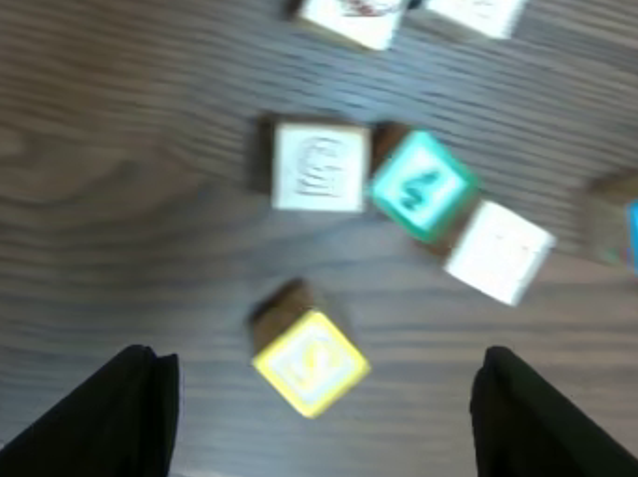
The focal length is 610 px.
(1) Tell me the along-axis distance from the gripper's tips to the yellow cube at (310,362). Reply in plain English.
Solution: That'd be 9.2 cm.
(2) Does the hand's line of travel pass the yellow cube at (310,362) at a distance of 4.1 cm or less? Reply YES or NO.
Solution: NO
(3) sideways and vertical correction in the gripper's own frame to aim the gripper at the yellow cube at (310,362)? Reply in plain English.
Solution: You'd move 0.3 cm right and 8.4 cm down.
